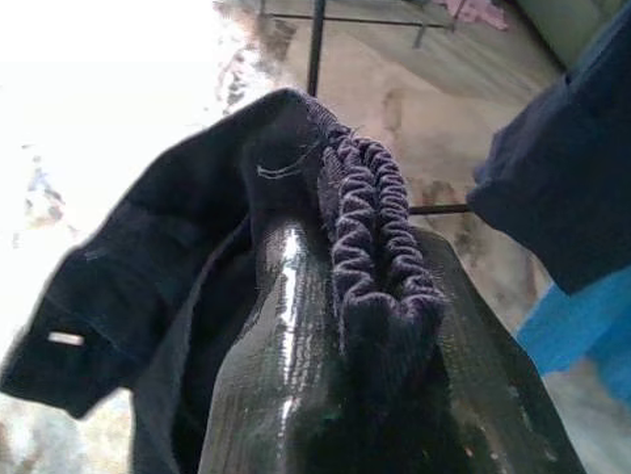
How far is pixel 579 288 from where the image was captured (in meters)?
0.61

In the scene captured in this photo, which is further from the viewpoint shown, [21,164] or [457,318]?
[21,164]

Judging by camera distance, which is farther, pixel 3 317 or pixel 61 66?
pixel 61 66

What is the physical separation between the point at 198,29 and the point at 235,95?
0.23m

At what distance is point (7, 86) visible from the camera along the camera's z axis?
97.9 centimetres

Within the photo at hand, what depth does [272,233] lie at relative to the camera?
3.12 inches

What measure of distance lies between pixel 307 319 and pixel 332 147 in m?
0.04

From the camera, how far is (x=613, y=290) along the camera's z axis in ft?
2.06

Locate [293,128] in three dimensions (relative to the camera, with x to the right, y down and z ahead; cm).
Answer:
(-0.4, -2.1, 10.4)

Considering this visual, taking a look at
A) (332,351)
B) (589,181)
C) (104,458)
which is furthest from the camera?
(104,458)

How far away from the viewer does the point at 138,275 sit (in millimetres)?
157

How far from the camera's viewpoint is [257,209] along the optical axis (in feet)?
0.32

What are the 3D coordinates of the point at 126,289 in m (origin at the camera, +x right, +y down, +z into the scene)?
(-0.056, 0.015, 0.159)

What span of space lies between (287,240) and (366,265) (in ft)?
0.05

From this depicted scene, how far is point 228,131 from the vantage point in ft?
0.42

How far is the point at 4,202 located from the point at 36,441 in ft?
1.25

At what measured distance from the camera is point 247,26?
1229 mm

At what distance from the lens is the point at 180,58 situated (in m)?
1.12

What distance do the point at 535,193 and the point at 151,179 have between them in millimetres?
482

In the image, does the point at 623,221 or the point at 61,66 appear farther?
the point at 61,66

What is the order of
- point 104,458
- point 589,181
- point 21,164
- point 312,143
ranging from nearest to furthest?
1. point 312,143
2. point 589,181
3. point 104,458
4. point 21,164

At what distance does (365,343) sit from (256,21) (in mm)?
1306

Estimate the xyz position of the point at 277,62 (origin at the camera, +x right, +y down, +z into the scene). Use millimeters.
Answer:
(-85, -390, 1175)
